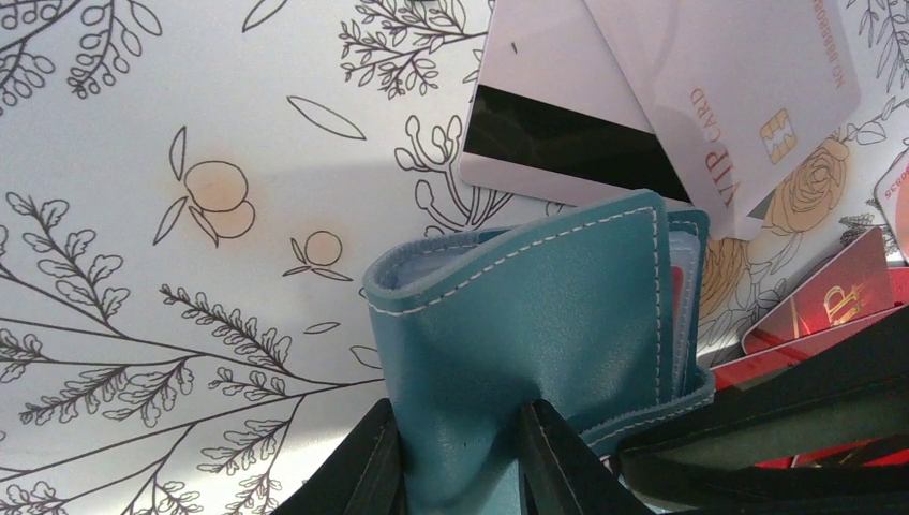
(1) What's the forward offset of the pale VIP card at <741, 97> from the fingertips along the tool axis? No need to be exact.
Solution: Around 4 cm.
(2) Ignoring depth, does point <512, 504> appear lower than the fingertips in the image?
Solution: Yes.
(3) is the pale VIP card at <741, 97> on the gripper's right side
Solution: Yes.
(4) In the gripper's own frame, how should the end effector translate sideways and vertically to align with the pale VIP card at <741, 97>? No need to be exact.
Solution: Right: 6 cm, up: 6 cm.
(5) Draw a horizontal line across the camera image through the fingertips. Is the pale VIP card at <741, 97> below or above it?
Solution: Above.
